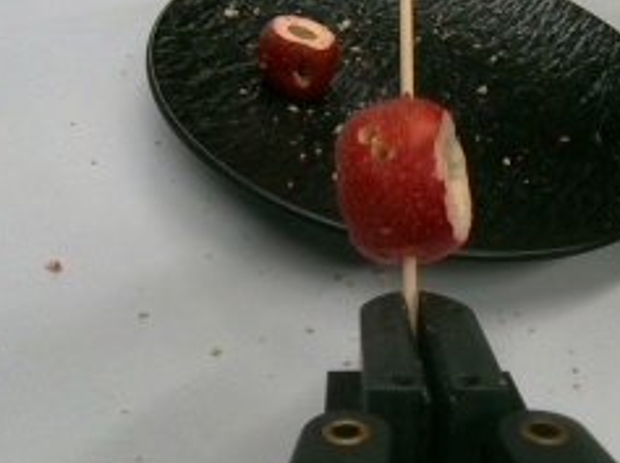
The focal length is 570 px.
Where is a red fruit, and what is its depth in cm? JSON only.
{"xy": [404, 200], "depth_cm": 8.6}
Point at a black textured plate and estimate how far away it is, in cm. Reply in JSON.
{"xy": [563, 103], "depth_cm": 23.7}
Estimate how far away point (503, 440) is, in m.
0.065
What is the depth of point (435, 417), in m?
0.078
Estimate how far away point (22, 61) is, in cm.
22.4
